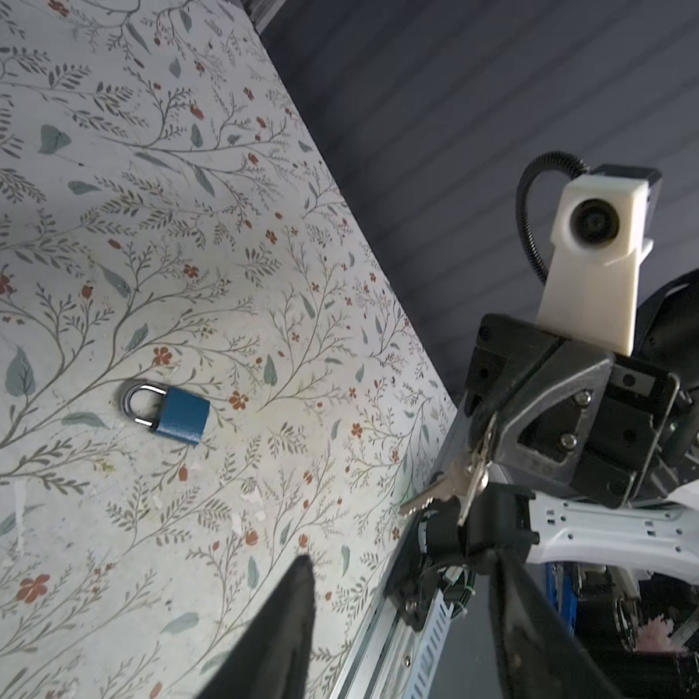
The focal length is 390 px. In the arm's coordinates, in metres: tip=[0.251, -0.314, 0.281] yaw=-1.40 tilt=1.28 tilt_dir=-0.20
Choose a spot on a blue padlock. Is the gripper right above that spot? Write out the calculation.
Blue padlock: pixel (173, 415)
Going straight down, the gripper lands at: (45, 632)
Gap right in the picture ≈ 0.020 m
Gap up in the picture ≈ 0.135 m
Picture right, in the arm's axes = (cos(yaw), sin(yaw)) = (cos(-1.40), sin(-1.40)) = (0.170, -0.985)
Picture up, in the arm's axes = (-sin(yaw), cos(yaw)) = (0.985, 0.170)
Move = gap right · picture right + gap up · picture up = 0.020 · (0.170, -0.985) + 0.135 · (0.985, 0.170) = (0.136, 0.003) m
Goal = tip + move = (0.251, -0.314) + (0.136, 0.003) = (0.387, -0.311) m
Distance to move = √(0.136² + 0.003²) = 0.136 m
Lined up (within 0.02 m)? 0.136 ≥ 0.02, so no
